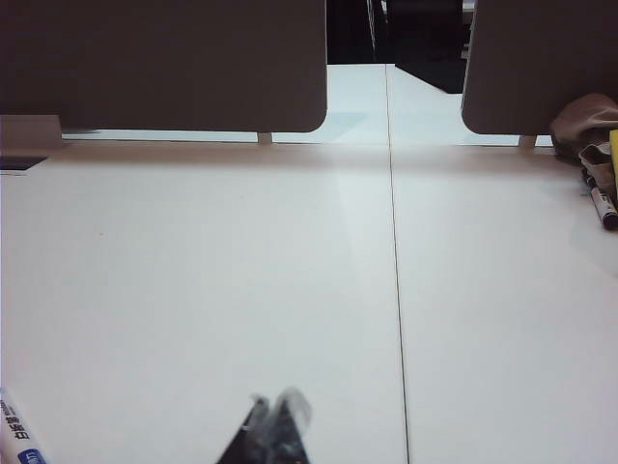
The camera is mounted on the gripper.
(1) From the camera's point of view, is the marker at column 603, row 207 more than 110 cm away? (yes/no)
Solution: no
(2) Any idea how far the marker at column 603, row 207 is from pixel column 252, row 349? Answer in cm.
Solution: 39.6 cm
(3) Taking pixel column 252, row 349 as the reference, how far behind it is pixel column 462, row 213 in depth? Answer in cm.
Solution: 17.4 cm
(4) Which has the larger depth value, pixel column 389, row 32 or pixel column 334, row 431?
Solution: pixel column 389, row 32
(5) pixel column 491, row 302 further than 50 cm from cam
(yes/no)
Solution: no
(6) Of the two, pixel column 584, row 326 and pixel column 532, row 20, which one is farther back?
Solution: pixel column 532, row 20
